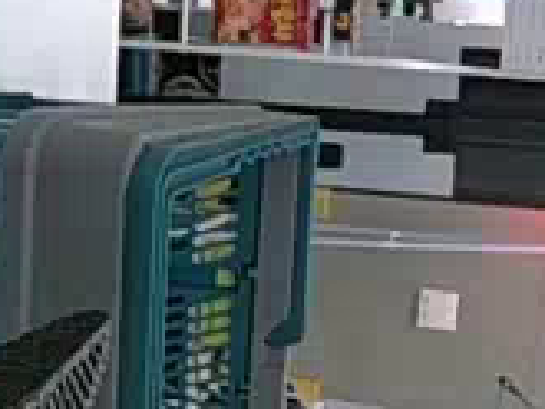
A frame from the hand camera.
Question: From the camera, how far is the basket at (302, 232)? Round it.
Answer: 55 cm

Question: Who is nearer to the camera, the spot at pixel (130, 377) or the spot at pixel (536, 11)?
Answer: the spot at pixel (130, 377)

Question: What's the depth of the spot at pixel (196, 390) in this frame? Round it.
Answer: 59 cm

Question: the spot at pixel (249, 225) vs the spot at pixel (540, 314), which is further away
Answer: the spot at pixel (540, 314)

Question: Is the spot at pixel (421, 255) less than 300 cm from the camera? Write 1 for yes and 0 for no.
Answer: 1

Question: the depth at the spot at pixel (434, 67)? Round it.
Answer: 139 cm

